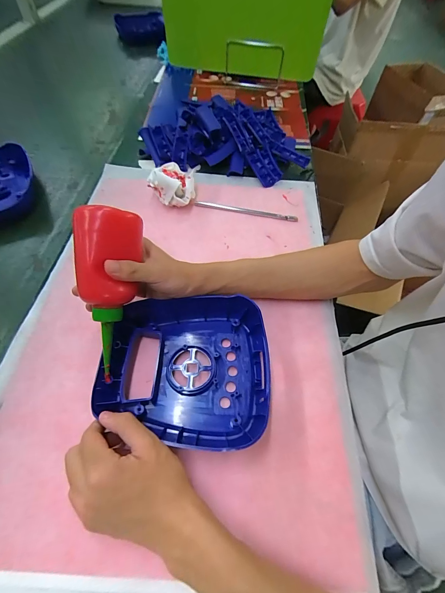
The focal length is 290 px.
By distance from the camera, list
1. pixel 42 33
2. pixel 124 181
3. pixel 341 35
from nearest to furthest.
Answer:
pixel 124 181
pixel 42 33
pixel 341 35

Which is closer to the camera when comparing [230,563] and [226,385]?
[230,563]

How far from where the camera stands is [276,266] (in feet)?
1.212

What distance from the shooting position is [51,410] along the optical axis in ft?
1.017

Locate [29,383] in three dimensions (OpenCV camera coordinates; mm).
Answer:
(-217, 98, 323)

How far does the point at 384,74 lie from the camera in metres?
1.992

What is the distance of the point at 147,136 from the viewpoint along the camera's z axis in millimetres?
553

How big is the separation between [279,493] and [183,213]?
413 millimetres

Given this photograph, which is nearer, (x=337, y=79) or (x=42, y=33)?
(x=42, y=33)

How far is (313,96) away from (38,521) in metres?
1.497

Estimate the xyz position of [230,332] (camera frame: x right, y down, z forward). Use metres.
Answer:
(0.011, 0.045, 0.362)

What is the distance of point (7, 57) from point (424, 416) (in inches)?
48.32

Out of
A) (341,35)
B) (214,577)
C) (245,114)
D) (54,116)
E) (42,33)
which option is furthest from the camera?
(341,35)

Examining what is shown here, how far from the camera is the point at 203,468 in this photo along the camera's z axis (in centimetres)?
27.7

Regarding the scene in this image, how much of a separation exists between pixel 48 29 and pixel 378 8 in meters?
1.193

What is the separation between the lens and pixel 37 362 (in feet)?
1.107

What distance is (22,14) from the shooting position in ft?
3.276

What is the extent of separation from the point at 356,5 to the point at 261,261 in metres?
1.356

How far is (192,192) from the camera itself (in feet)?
1.603

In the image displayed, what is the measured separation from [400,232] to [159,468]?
1.085 feet

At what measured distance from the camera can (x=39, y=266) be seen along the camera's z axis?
0.436 metres

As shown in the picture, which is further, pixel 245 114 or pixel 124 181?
pixel 245 114

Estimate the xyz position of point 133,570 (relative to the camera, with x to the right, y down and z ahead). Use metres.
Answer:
(-0.075, 0.231, 0.242)
